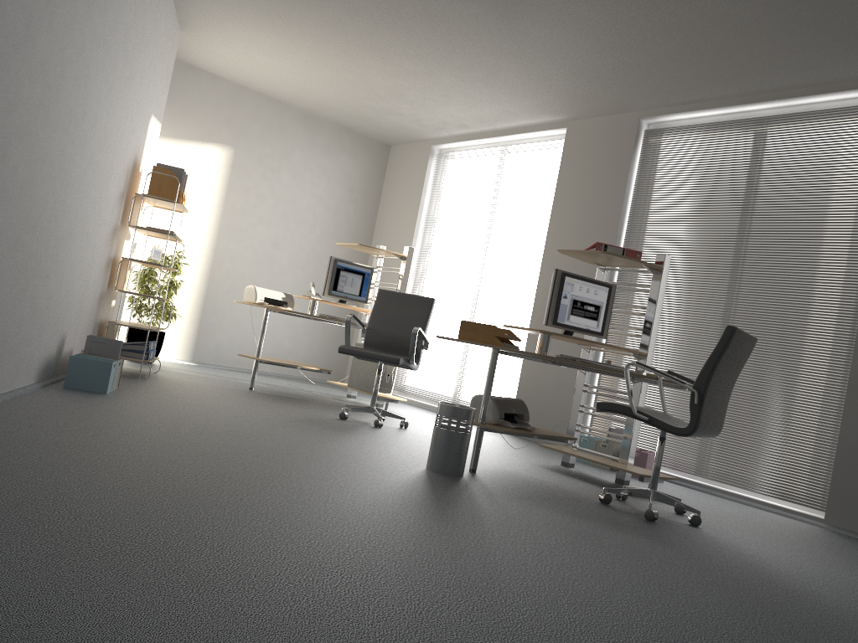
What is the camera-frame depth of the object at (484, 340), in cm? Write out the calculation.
Edges: (458, 337), (517, 347)
Physical span across the view ~ 36.1 cm
Span in pixels = sqrt((517 - 458)**2 + (347 - 337)**2) = 60 px
Focal length ~ 740 px
Depth = focal length * physical span / span in pixels = 740 * 36.1 / 60 = 445.2 cm
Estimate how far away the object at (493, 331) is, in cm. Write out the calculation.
Edges: (458, 336), (518, 337)
Physical span across the view ~ 35.7 cm
Span in pixels = sqrt((518 - 458)**2 + (337 - 336)**2) = 60 px
Depth = focal length * physical span / span in pixels = 740 * 35.7 / 60 = 440.3 cm
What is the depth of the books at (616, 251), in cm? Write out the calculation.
Edges: (588, 246), (641, 256)
Physical span across the view ~ 36.7 cm
Span in pixels = sqrt((641 - 588)**2 + (256 - 246)**2) = 54 px
Depth = focal length * physical span / span in pixels = 740 * 36.7 / 54 = 502.9 cm
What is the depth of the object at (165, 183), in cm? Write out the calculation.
Edges: (150, 178), (186, 186)
Physical span across the view ~ 28.8 cm
Span in pixels = sqrt((186 - 150)**2 + (186 - 178)**2) = 37 px
Depth = focal length * physical span / span in pixels = 740 * 28.8 / 37 = 576.0 cm
